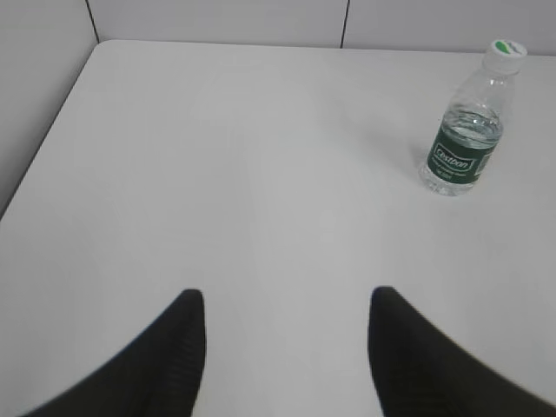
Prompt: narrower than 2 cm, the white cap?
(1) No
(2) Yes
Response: 1

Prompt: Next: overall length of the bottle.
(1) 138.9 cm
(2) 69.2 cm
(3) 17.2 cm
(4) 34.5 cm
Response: 3

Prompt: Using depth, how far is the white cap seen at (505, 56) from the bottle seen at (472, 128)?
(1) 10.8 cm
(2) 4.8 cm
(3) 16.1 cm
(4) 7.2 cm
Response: 4

